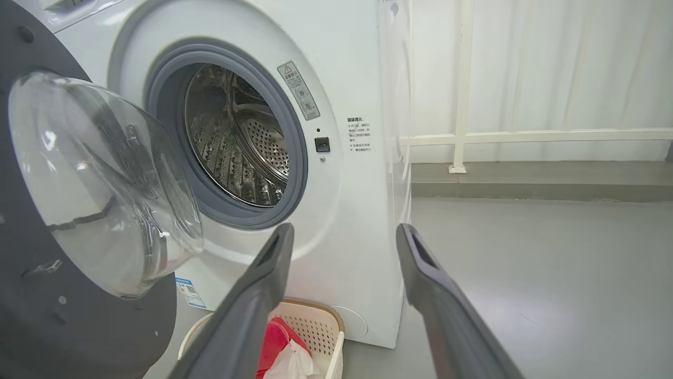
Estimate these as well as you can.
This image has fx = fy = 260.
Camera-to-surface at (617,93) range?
approximately 890 mm
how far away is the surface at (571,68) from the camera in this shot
approximately 895 mm
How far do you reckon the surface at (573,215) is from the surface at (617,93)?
approximately 483 mm
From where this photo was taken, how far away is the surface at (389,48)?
approximately 328 mm
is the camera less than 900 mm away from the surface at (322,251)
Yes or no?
yes
